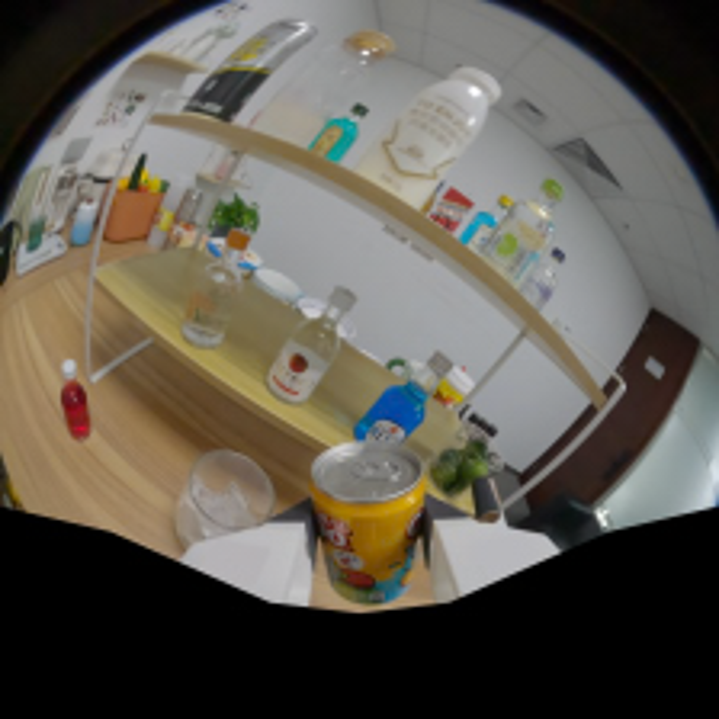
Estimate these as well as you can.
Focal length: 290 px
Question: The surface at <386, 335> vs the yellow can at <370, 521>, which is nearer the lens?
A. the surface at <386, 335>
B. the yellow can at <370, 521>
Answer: B

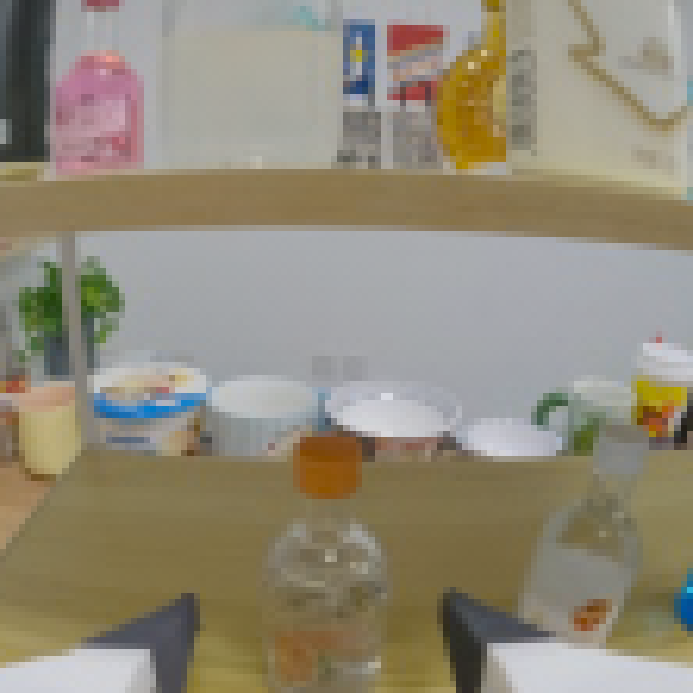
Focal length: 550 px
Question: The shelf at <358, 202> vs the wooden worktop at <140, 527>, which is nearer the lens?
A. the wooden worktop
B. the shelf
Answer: B

